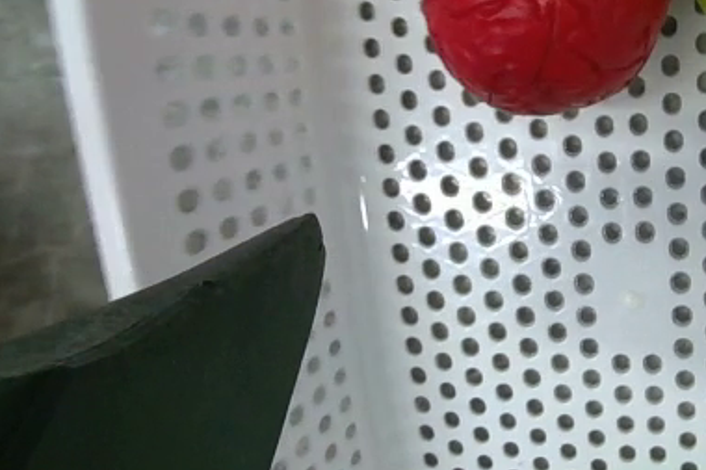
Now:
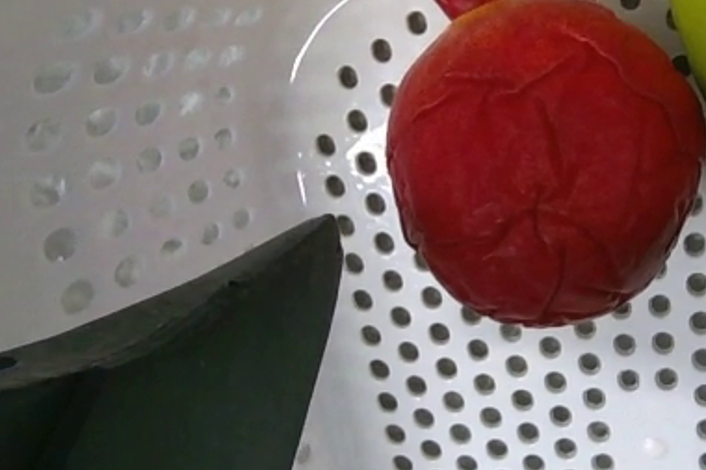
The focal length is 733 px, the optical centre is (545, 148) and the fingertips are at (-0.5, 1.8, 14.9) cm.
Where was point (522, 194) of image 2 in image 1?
out of view
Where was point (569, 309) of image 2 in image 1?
[560, 70]
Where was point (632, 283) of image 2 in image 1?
[610, 60]
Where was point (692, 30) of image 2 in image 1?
out of view
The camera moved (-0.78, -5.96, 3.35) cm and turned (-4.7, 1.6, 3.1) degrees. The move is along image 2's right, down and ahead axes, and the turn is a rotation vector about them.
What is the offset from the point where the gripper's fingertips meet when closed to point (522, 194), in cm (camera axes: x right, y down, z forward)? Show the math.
Match in image 1: out of view, so can't triangulate
Depth ≈ 12.2 cm
Right of the camera = (x - centre x) · depth / focal length = (522 - 545) · 12.2 / 733 = -0.4 cm
Down from the camera = (y - centre y) · depth / focal length = (194 - 148) · 12.2 / 733 = 0.8 cm
From the fingertips = (right, down, depth) - fingertips = (-0.4, 0.8, 12.2) - (-0.5, 1.8, 14.9) = (0.1, -1.0, -2.7) cm
Between the fingers? no
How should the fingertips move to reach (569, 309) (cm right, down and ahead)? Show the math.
Match in image 1: (560, 70)
Lens distortion: small
Without the rotation = (560, 70) rotated by (4.7, -1.6, -3.1) degrees = (534, 8)
Parallax in y = 8 - 309 = -301 px
Pixels from centre = 8 - 148 = -140 px
Depth = (focal length · move down - pixels from centre · move ahead) / parallax = (733 · (-5.96) - (-140) · 3.35) / (-301) = (-4368.68 - (-469)) / (-301) = -3899.68 / (-301) = 13.0 cm
Right of the camera = (x - centre x) · depth / focal length = (569 - 545) · 13.0 / 733 = 0.4 cm
Down from the camera = (y - centre y) · depth / focal length = (309 - 148) · 13.0 / 733 = 2.9 cm
From the fingertips = (right, down, depth) - fingertips = (0.4, 2.9, 13.0) - (-0.5, 1.8, 14.9) = (0.9, 1.1, -1.9) cm
Between the fingers? yes
